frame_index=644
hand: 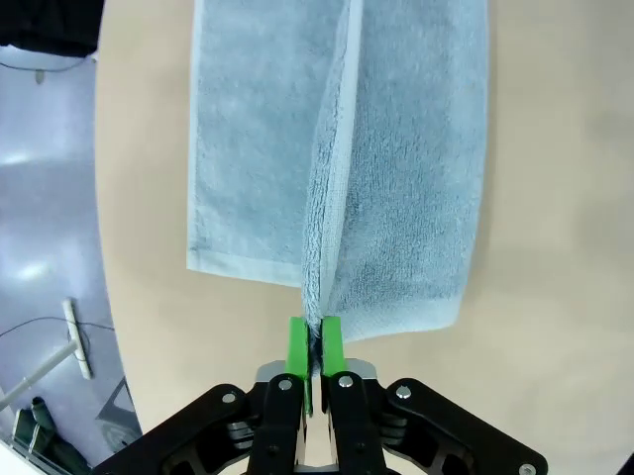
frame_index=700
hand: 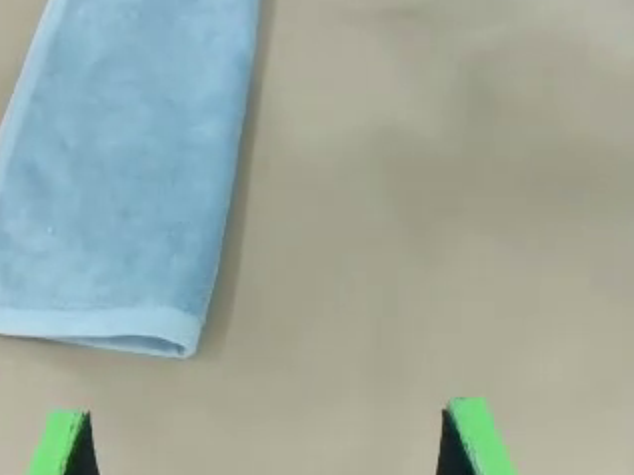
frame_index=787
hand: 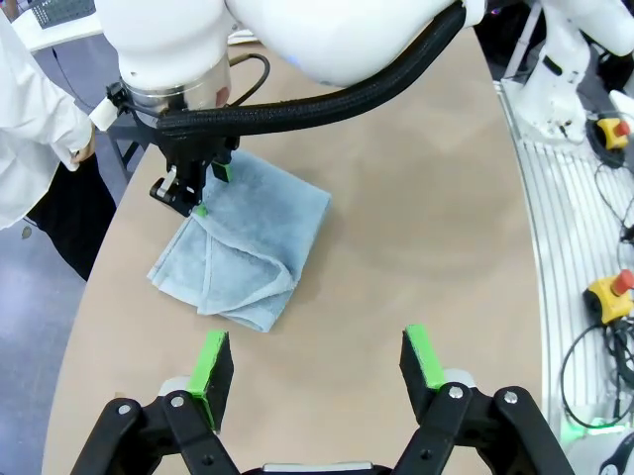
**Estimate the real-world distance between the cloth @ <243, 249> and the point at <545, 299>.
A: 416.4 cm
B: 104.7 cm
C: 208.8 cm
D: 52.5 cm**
D

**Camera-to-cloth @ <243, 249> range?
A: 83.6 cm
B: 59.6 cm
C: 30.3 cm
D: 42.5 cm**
D

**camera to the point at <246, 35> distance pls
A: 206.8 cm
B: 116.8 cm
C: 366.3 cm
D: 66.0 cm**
D

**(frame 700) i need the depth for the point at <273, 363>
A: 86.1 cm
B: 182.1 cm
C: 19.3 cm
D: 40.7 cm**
D

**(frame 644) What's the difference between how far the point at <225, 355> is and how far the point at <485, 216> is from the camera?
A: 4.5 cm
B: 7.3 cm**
B

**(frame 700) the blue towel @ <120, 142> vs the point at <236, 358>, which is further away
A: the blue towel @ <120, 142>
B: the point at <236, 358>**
A

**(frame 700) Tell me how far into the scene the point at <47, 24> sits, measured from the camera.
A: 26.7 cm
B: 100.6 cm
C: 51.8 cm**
C

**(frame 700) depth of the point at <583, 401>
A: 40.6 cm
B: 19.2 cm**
A

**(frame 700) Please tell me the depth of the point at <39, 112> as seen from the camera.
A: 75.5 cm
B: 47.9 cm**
B

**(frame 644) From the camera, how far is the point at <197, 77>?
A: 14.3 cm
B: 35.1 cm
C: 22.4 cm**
C

